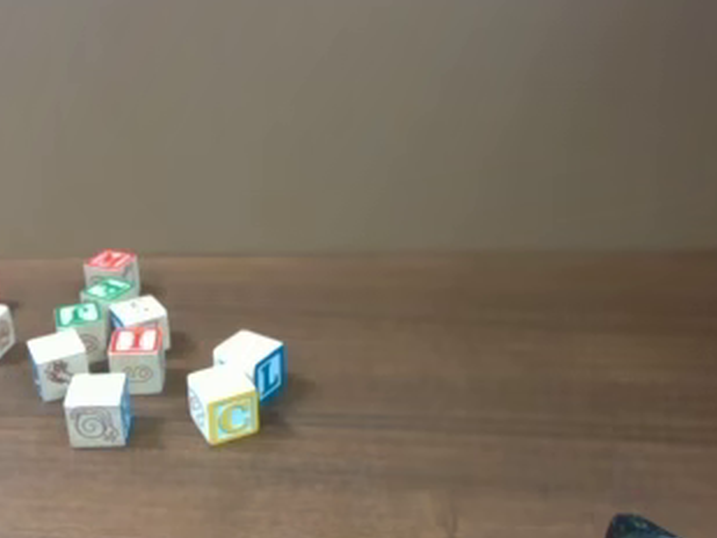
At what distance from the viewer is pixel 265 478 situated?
378 millimetres

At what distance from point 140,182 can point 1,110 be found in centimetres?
12.5

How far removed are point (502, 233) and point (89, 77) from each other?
355 millimetres

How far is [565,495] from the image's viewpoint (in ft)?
1.25

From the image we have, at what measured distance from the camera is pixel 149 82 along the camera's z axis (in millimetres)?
567

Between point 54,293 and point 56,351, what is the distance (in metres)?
0.15

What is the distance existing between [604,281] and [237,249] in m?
0.29

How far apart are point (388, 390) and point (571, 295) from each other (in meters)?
0.19

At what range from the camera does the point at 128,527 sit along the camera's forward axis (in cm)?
34.1

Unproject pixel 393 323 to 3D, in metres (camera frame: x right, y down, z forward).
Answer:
(0.022, 0.038, 0.530)

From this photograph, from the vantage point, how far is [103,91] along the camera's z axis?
0.57 meters

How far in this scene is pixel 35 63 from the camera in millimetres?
553

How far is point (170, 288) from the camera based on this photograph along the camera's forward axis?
57.0 centimetres

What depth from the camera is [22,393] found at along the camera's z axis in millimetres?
434

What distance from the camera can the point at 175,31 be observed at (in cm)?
55.2

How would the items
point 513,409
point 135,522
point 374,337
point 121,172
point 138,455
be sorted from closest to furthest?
point 135,522 < point 138,455 < point 513,409 < point 374,337 < point 121,172

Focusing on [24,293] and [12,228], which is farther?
[12,228]

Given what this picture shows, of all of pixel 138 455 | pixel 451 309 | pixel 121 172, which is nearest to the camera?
pixel 138 455

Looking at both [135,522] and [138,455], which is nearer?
[135,522]

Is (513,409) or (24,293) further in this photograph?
(24,293)

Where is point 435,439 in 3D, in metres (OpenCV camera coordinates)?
(0.039, 0.092, 0.415)

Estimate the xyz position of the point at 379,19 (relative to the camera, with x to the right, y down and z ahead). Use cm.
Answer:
(1.3, -18.3, 56.3)

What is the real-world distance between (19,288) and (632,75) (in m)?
0.49
